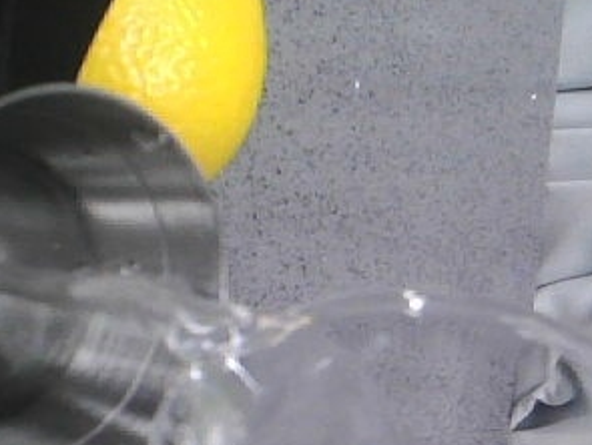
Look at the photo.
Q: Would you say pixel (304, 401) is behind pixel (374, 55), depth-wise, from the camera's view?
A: no
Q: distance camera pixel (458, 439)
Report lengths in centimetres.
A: 11.6 centimeters or so.
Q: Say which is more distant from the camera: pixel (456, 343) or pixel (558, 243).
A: Pixel (558, 243) lies farther out.
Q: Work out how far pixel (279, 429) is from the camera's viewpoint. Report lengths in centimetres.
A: Roughly 10.5 centimeters.
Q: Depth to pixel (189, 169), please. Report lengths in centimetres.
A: The depth is 12.3 centimeters.
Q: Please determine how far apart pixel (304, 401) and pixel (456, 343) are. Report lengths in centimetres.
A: About 1.8 centimeters apart.
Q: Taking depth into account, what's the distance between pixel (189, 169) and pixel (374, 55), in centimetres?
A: Best guess: 32.4 centimeters.
